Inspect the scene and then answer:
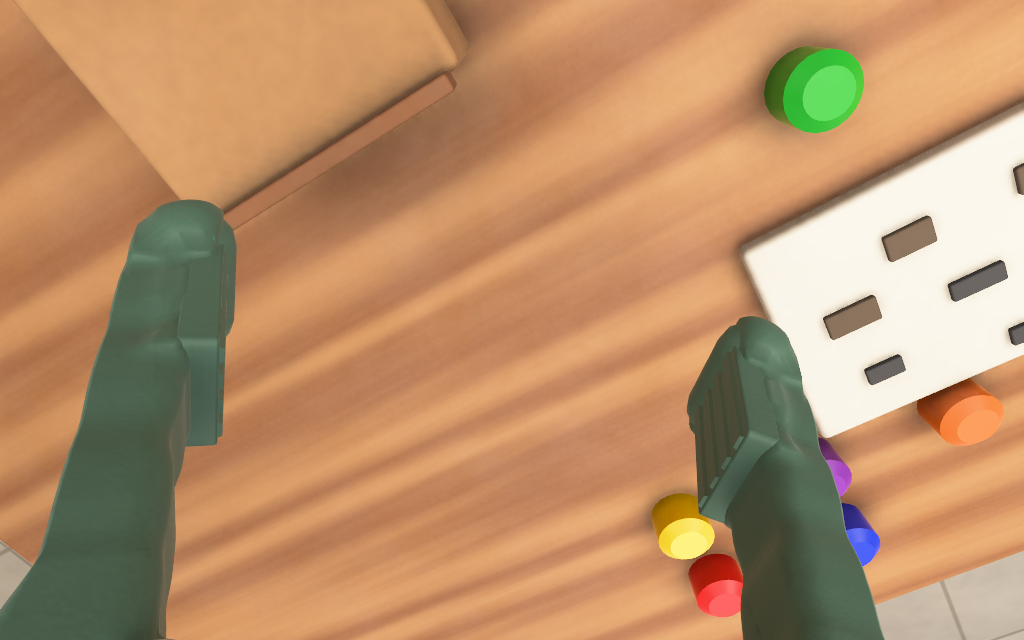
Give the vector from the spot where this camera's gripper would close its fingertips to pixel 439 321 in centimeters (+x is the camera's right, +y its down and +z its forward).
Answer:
(-2.6, 0.1, 14.0)

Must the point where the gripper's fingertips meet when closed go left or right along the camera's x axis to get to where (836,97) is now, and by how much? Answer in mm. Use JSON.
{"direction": "right", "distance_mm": 118}

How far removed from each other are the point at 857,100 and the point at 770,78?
3.1cm

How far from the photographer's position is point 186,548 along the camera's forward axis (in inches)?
13.14

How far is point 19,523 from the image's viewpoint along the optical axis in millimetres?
324

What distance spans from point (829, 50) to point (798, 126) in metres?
0.026

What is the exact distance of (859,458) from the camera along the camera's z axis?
31.4 centimetres

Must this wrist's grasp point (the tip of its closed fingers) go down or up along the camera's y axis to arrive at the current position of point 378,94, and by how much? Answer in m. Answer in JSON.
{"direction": "up", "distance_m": 0.060}

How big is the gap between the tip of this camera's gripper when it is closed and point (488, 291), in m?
0.135

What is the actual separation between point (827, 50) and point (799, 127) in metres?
0.026

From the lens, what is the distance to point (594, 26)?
0.224 metres

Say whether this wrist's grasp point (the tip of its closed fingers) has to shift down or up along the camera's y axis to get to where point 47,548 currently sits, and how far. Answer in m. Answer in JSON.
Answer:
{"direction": "down", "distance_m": 0.023}

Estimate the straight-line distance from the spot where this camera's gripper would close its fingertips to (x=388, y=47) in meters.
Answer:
0.080

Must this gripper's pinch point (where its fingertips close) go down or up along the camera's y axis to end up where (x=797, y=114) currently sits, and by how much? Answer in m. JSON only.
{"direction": "up", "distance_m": 0.072}

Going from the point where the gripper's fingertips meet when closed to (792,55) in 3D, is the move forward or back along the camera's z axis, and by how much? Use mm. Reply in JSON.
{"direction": "forward", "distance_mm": 88}

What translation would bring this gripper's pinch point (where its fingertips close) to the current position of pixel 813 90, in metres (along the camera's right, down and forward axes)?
(0.109, -0.078, 0.079)

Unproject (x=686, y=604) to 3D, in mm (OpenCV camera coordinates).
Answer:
(100, 164, 360)

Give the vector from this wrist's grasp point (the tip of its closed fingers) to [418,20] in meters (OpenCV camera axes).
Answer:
(-0.018, -0.076, 0.024)

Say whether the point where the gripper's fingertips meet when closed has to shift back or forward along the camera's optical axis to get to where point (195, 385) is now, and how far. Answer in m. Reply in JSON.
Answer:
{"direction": "back", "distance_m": 0.042}

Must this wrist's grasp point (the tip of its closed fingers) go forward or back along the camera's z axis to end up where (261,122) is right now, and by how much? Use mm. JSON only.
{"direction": "forward", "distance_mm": 34}
